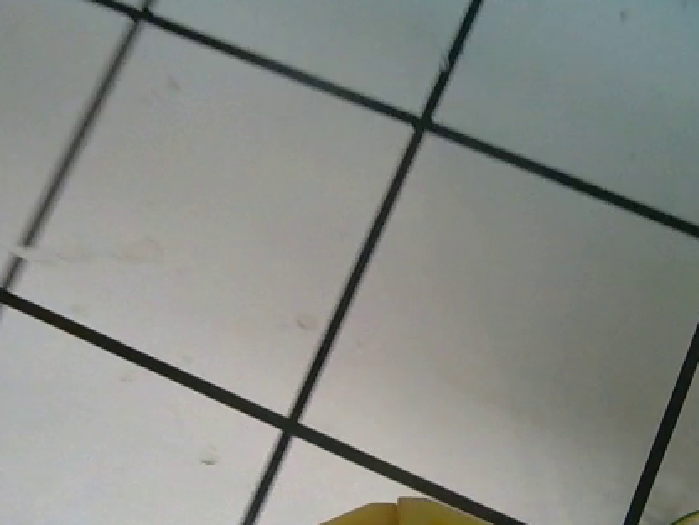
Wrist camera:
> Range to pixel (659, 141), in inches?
About 7.8 inches.
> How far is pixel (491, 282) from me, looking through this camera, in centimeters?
About 19.5 centimeters.
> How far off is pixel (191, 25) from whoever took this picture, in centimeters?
About 22.0 centimeters.
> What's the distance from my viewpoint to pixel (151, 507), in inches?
About 7.6 inches.
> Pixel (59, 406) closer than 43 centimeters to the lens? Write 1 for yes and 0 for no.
1
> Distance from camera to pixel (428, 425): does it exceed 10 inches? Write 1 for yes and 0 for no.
0
